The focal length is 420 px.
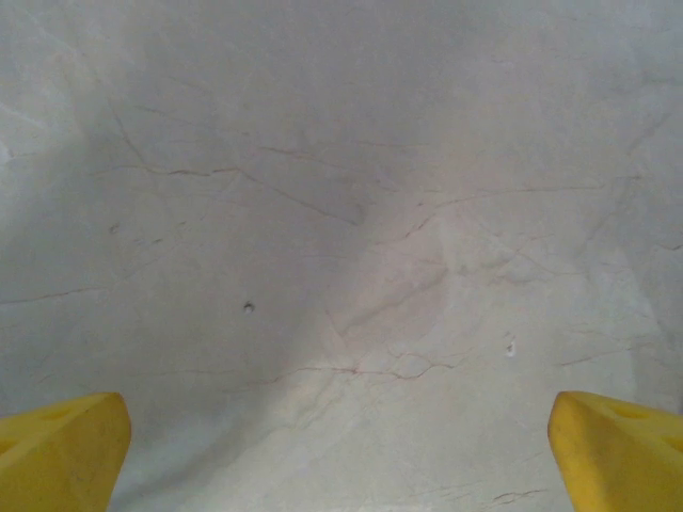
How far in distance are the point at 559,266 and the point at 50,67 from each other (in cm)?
26.5

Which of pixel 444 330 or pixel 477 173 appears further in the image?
pixel 477 173

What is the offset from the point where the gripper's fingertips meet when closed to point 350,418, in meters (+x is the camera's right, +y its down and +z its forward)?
(0.006, 0.035, 0.089)

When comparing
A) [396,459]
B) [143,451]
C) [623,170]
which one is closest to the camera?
[143,451]

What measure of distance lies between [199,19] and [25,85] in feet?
0.252

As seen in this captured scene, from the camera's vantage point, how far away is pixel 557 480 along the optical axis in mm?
213

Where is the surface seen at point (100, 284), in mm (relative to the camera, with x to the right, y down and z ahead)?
(-89, 10, 158)

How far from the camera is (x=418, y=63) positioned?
228 mm

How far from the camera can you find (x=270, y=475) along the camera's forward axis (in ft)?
0.547

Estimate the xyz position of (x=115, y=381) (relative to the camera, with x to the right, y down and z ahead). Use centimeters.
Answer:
(-8.1, 4.6, 15.4)

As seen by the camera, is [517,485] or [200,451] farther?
[517,485]

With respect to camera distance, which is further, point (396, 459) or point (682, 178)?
point (682, 178)

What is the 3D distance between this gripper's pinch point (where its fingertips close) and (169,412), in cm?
9.5

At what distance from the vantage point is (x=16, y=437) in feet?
0.230

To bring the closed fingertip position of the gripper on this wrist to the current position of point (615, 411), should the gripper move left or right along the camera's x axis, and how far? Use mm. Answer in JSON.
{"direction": "right", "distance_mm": 53}

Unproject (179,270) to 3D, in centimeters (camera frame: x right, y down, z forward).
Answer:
(-6.3, 0.5, 16.8)

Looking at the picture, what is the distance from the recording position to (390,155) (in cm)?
21.1

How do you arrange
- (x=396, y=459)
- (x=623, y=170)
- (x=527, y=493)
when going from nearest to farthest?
(x=396, y=459)
(x=527, y=493)
(x=623, y=170)

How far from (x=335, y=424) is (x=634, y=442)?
128 millimetres

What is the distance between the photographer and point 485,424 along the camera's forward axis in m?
0.204

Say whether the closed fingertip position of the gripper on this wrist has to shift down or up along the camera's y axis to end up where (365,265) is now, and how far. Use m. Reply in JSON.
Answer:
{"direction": "up", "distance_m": 0.032}

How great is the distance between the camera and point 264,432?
169 millimetres

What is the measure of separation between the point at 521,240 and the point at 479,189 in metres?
0.037

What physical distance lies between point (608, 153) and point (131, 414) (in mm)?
306

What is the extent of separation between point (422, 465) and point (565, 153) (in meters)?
0.200

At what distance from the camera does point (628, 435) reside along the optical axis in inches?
2.77

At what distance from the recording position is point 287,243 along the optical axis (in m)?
0.186
